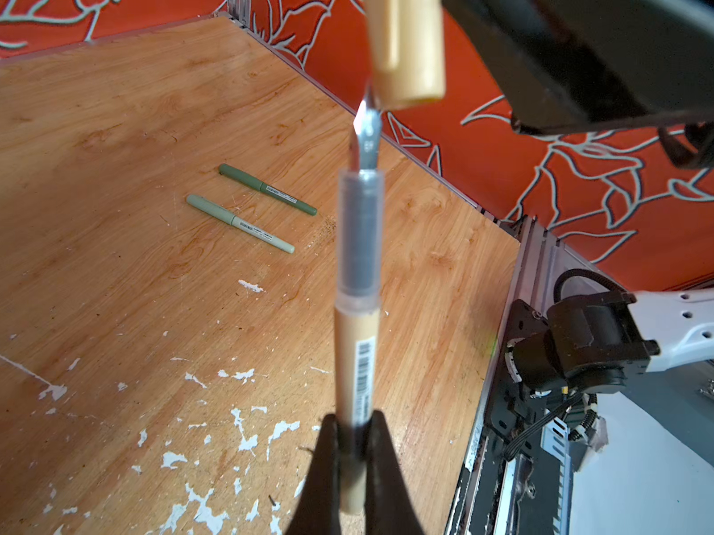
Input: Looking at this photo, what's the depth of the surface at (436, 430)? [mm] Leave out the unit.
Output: 340
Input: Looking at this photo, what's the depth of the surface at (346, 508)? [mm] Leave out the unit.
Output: 63
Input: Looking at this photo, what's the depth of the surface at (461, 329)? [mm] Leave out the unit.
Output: 415
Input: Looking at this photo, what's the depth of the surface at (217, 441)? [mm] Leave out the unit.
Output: 264
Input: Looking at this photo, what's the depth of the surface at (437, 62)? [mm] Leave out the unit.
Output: 51
